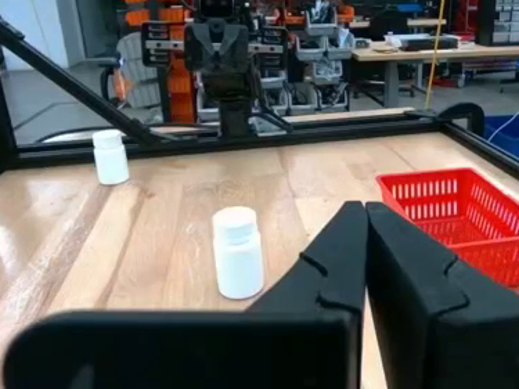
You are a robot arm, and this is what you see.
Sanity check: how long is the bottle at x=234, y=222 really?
78mm
